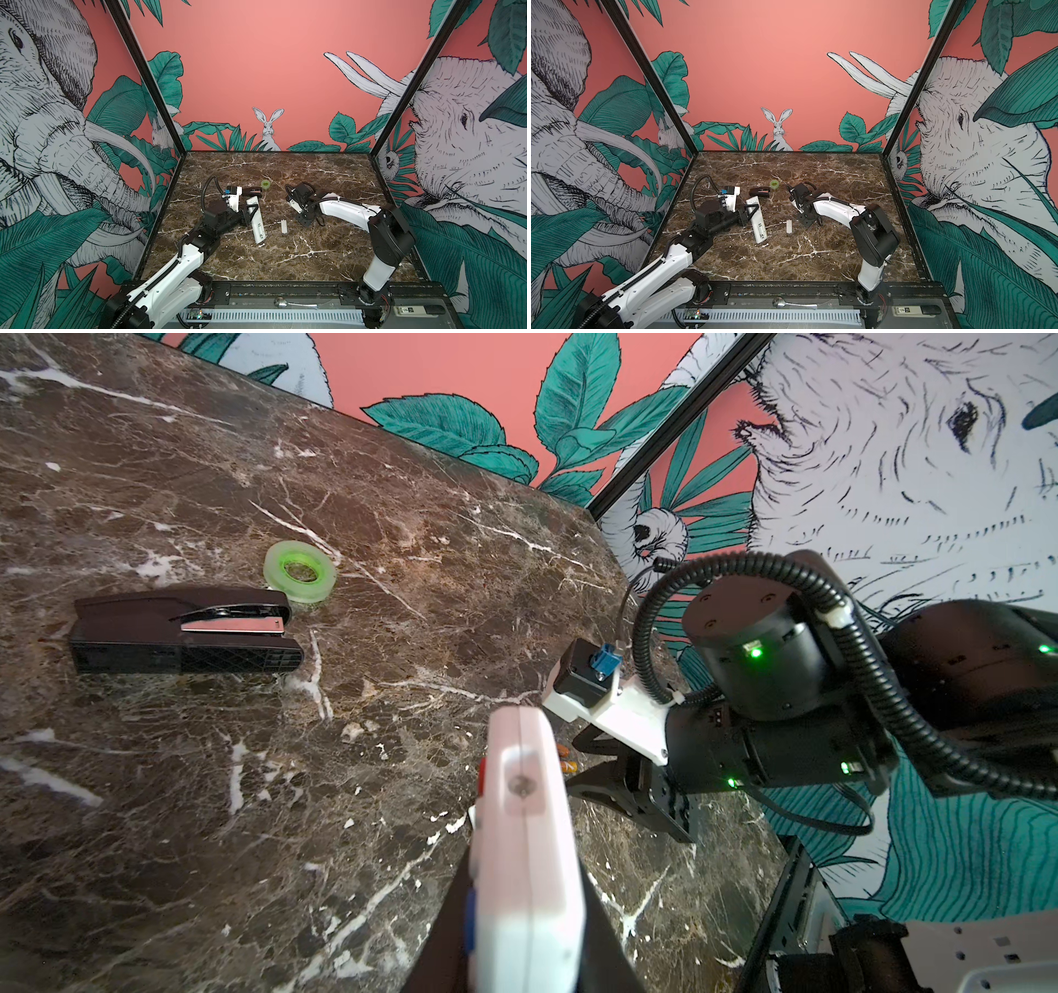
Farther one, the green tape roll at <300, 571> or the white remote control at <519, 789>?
the green tape roll
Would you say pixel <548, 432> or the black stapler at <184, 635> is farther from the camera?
pixel <548, 432>
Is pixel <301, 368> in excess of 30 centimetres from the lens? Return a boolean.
true
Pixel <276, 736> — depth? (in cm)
24.1 centimetres
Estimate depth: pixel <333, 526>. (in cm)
35.8 centimetres
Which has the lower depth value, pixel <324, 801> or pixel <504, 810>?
pixel <504, 810>
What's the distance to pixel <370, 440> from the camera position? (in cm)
46.2 centimetres
